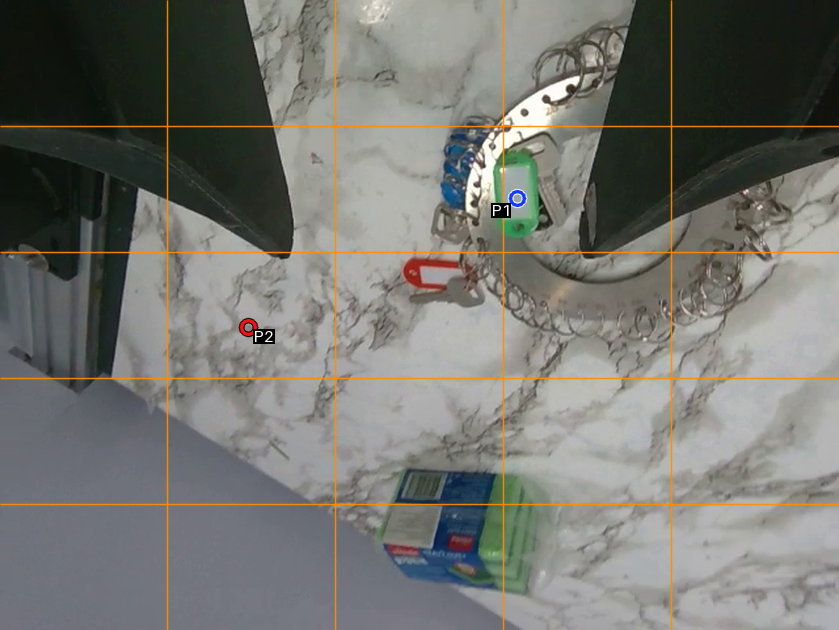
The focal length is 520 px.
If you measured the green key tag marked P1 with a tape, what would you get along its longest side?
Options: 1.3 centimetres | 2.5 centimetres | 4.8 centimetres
4.8 centimetres
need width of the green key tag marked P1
2.3 centimetres
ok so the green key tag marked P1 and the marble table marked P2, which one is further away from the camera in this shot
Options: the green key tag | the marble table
the marble table
